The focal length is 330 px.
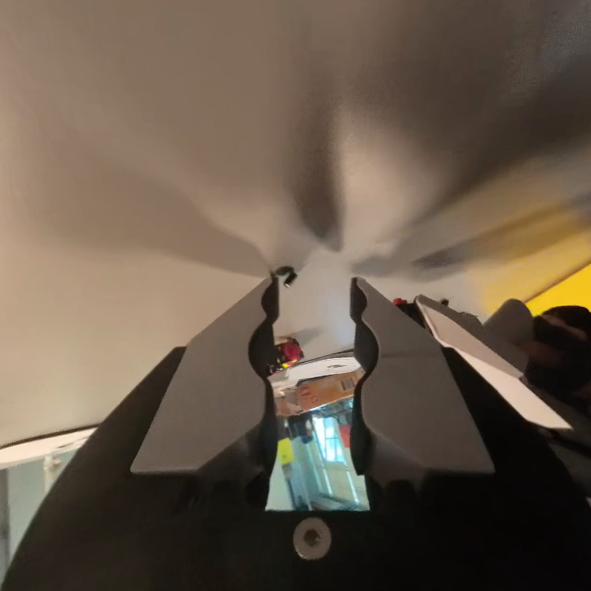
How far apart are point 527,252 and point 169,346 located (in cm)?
25.5

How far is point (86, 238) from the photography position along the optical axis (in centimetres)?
10.1

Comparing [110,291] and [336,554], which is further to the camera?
[110,291]

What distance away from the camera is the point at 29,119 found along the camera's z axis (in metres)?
0.067

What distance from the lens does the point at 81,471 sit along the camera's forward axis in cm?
6.5

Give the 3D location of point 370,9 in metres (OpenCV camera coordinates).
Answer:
(0.015, -0.053, 0.063)

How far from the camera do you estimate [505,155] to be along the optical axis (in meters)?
0.115

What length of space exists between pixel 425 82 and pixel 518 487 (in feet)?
0.296

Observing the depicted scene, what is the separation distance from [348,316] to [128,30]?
8.80 inches

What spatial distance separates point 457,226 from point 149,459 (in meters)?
0.159

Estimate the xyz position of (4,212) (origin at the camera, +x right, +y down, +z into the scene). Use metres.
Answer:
(-0.069, -0.019, 0.085)

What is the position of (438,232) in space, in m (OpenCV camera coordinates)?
(0.072, -0.030, 0.159)

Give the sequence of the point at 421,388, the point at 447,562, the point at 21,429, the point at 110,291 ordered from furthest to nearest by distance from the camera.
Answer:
1. the point at 21,429
2. the point at 110,291
3. the point at 421,388
4. the point at 447,562

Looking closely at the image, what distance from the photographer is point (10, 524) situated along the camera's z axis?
10.396ft

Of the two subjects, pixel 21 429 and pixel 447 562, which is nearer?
pixel 447 562

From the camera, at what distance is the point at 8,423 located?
277 millimetres

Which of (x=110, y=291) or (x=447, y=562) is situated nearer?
(x=447, y=562)

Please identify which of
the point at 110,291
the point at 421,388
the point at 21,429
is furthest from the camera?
the point at 21,429

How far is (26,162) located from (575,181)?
20.1 centimetres

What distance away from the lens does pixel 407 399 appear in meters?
0.075

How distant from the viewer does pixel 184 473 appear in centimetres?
6.3

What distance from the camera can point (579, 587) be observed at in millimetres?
43

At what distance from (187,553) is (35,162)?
8.1 centimetres
